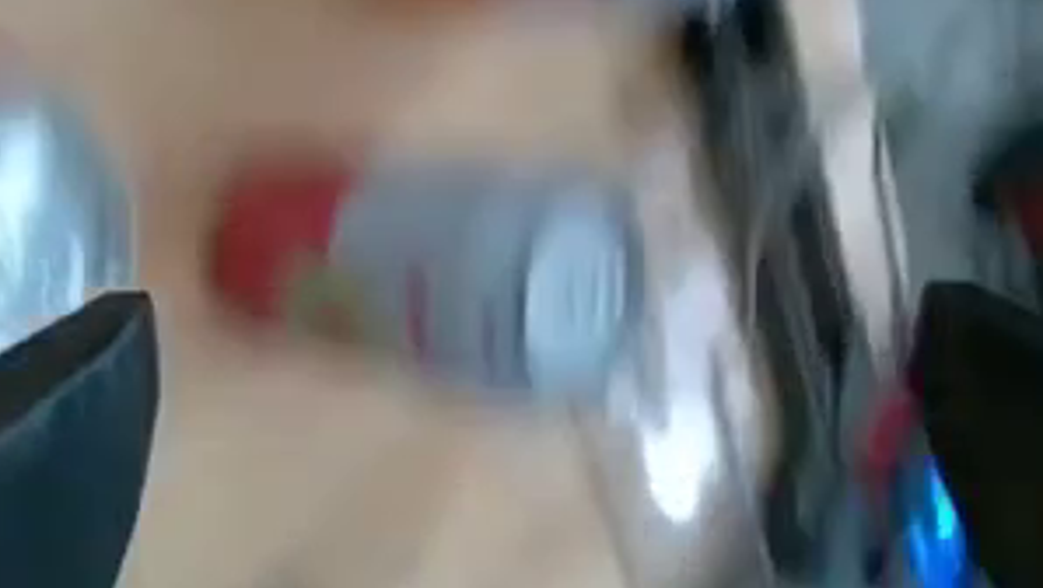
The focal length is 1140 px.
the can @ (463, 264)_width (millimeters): 52
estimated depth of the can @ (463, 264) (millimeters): 280
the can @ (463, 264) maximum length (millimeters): 130
